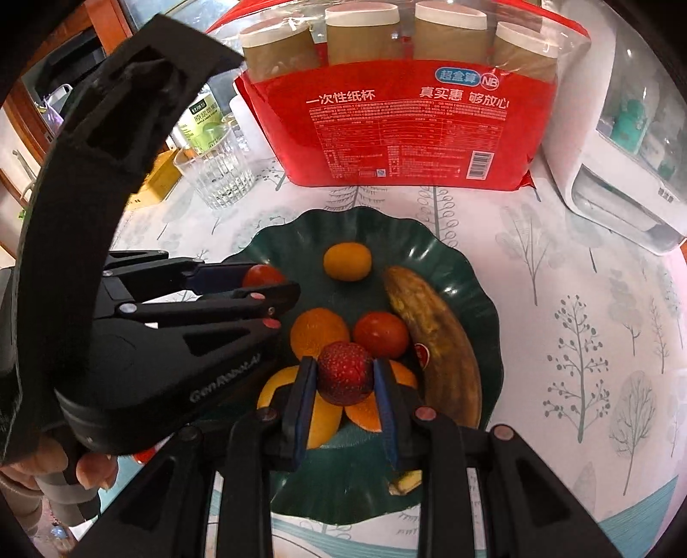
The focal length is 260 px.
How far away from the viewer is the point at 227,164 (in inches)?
10.32

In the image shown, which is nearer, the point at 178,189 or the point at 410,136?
the point at 410,136

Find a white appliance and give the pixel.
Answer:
(623, 150)

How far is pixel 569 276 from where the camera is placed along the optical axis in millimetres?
182

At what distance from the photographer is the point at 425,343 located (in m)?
0.15

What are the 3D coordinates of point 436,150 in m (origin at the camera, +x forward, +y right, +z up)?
(0.204, 0.084, 0.133)

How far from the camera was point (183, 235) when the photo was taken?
0.29 meters

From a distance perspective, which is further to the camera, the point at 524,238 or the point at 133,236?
the point at 133,236

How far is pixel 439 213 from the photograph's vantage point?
237 mm

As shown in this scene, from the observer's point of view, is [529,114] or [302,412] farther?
[529,114]

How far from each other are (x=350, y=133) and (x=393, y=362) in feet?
0.62

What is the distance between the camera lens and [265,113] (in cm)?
18.5

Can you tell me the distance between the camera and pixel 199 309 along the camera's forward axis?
8.8cm

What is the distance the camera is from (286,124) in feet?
0.64

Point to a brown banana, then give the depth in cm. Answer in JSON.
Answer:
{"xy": [434, 339], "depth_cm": 14.5}

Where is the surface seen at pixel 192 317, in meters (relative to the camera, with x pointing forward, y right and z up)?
(0.085, -0.056, -0.008)

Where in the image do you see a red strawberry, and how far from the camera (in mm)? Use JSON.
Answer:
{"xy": [345, 372], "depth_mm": 112}

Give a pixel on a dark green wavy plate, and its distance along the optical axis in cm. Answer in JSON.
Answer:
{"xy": [301, 241], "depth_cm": 22.7}

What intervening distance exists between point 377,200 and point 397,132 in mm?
79

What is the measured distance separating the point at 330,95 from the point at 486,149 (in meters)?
0.15

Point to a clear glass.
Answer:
(217, 172)

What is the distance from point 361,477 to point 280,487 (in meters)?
0.06

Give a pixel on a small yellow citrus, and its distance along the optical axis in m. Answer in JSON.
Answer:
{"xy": [347, 261], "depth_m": 0.194}
